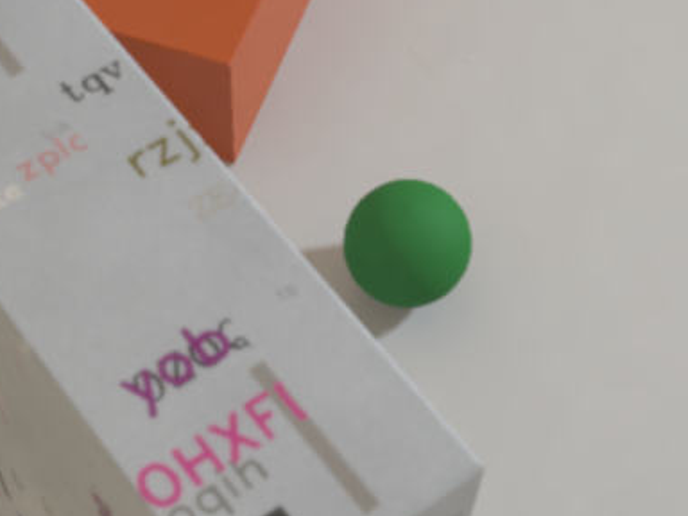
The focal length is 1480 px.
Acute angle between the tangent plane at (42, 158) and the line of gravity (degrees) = 90
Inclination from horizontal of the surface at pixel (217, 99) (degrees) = 90
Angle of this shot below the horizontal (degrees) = 57
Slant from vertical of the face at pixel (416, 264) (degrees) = 38
